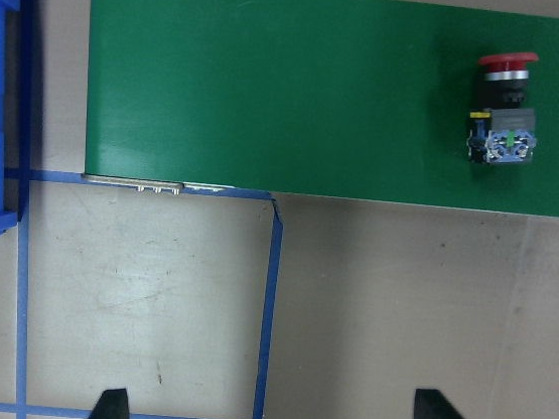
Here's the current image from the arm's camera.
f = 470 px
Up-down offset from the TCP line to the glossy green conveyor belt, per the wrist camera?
up 0.144 metres
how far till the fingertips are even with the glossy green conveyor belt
0.218 metres
